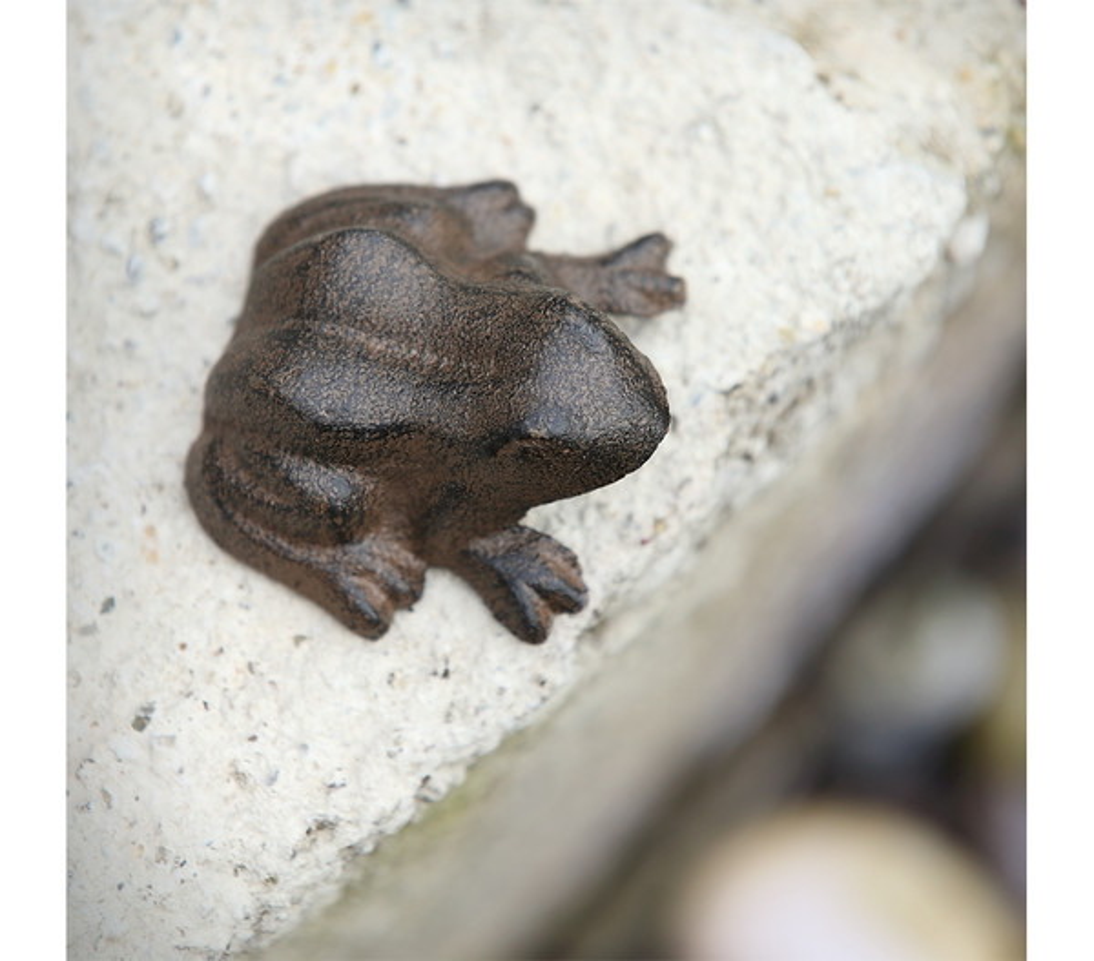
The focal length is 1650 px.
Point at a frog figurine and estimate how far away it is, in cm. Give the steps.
Pixel: (423, 400)
Edge pixels: (205, 527), (668, 250)
Size in pixels = √((668 - 205)² + (527 - 250)²) = 540 px
Actual size ≈ 9.0 cm
Distance from the camera = focal length × actual size / size in pixels = 1650 × 9.0 / 540 = 27.5 cm
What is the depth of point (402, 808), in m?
0.293
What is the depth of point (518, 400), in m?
0.260
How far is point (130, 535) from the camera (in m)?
0.297
